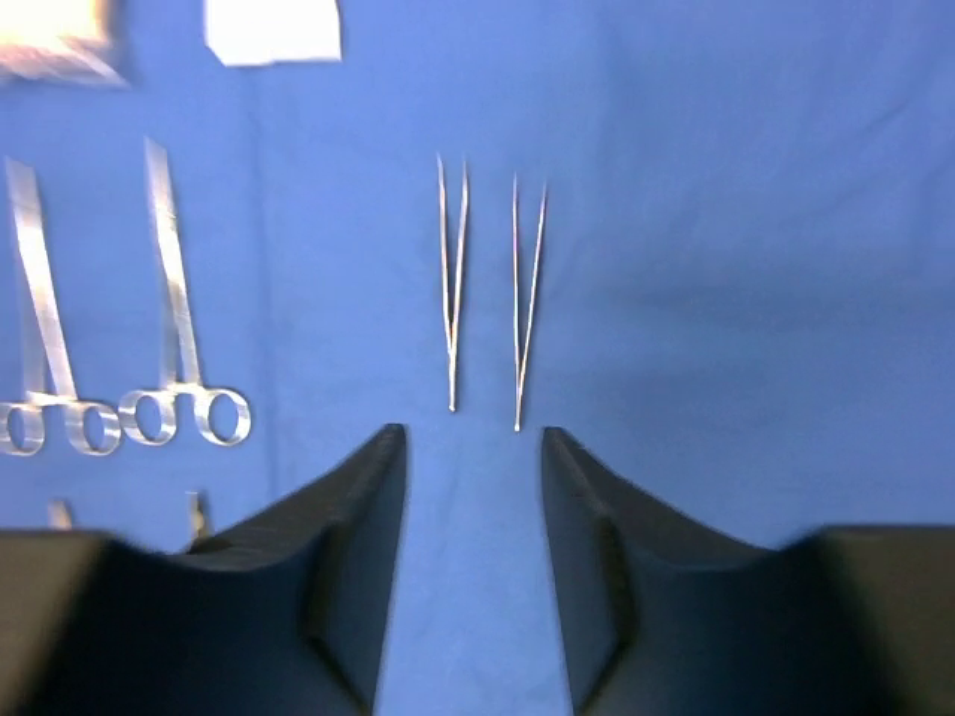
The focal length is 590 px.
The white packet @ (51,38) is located 0.294 m from the end effector's fingertips.
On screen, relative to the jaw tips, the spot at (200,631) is lower.
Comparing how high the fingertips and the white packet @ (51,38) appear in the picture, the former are lower.
